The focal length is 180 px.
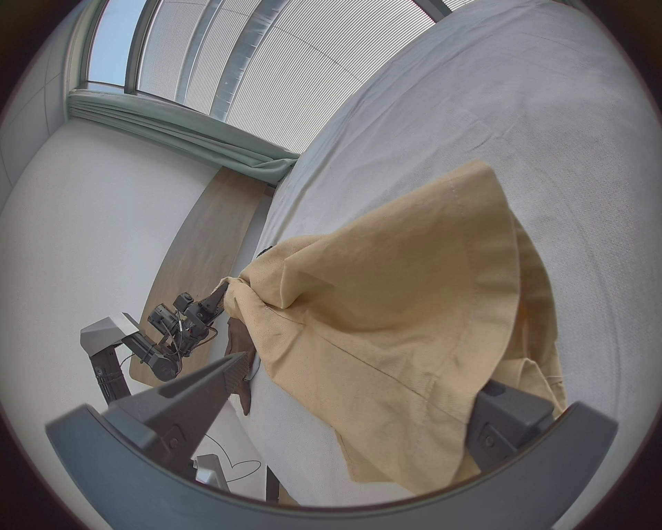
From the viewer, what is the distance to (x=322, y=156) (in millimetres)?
602

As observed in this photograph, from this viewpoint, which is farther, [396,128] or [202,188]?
[202,188]

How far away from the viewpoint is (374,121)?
0.351 metres

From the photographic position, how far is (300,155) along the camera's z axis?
1086mm

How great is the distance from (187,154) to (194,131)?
9.16 inches

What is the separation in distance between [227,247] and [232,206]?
321 mm

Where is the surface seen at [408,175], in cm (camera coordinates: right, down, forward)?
(10.0, -11.6, 20.5)

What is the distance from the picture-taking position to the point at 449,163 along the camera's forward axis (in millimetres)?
155

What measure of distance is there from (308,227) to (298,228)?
0.251 ft

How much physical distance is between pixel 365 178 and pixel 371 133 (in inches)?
6.13

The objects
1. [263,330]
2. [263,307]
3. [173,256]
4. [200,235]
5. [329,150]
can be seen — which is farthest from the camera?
[200,235]

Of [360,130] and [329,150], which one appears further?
[329,150]

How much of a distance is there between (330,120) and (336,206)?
0.846 meters

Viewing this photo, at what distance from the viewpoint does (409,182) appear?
0.654 ft

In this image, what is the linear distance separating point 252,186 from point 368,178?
49.07 inches

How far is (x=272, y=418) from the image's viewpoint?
0.885ft

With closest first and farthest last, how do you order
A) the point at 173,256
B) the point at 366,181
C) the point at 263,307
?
the point at 263,307, the point at 366,181, the point at 173,256

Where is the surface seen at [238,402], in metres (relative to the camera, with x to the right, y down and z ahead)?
(-0.315, 0.468, 0.468)

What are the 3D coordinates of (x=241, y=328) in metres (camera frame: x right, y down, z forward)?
(-0.261, 0.187, 0.472)

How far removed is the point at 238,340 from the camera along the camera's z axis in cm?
46.1

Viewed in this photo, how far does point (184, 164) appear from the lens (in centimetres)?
100.2

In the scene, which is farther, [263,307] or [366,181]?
[366,181]

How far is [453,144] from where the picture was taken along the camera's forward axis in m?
0.154
